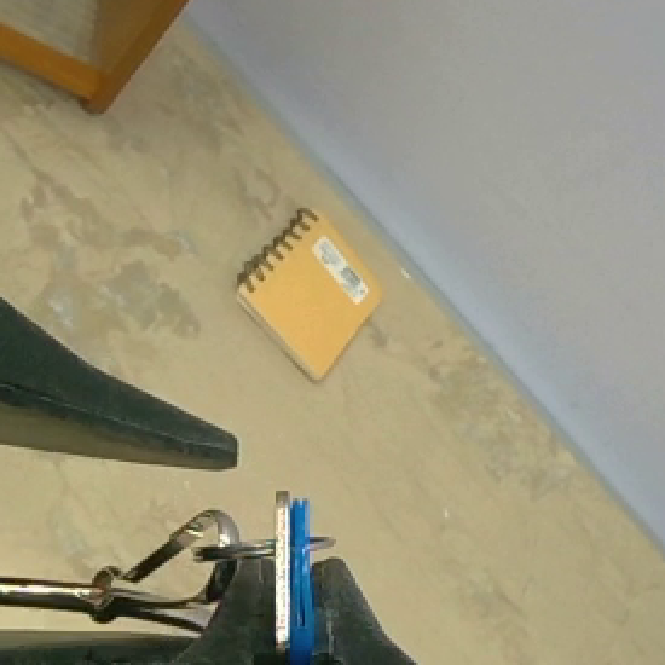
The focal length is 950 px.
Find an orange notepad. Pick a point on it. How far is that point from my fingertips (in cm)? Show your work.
Where the fingertips would meet: pixel (294, 575), depth ≈ 15.0 cm
Orange notepad: pixel (310, 291), depth ≈ 63.8 cm
Ahead = object depth - fingertip depth = 63.8 - 15.0 = 48.8 cm
Right of the fingertips ≈ 0.7 cm
Down from the fingertips ≈ -13.8 cm
Straight-line distance = √(ahead² + right² + down²) = √(48.8² + 0.7² + (-13.8)²) = 50.7 cm
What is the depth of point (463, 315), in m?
0.752
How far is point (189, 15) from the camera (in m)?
0.663
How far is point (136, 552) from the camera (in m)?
0.519
